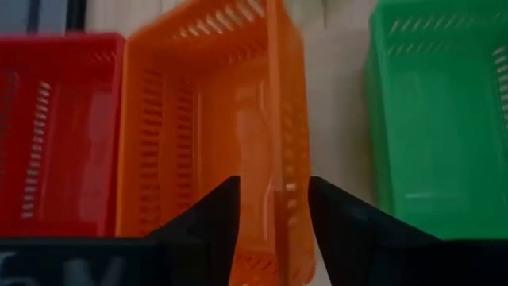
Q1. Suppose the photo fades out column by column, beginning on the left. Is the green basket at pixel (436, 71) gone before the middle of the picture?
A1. No.

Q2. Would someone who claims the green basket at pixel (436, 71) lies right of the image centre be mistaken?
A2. No.

